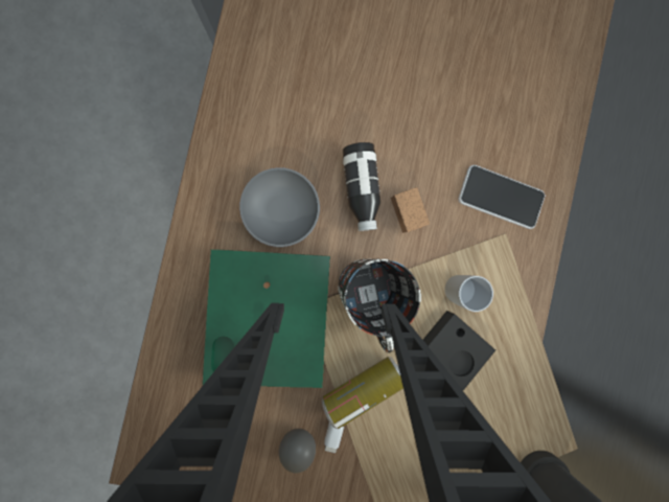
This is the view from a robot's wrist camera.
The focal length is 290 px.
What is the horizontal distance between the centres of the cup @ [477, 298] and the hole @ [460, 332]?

69 millimetres

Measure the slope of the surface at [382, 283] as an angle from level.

0°

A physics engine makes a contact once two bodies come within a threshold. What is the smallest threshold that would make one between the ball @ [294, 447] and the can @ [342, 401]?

42 millimetres

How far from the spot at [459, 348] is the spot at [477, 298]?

89 millimetres

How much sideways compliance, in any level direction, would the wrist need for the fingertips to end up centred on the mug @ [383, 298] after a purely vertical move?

85 millimetres

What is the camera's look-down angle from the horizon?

86°

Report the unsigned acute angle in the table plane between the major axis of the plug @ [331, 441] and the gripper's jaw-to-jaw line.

76°

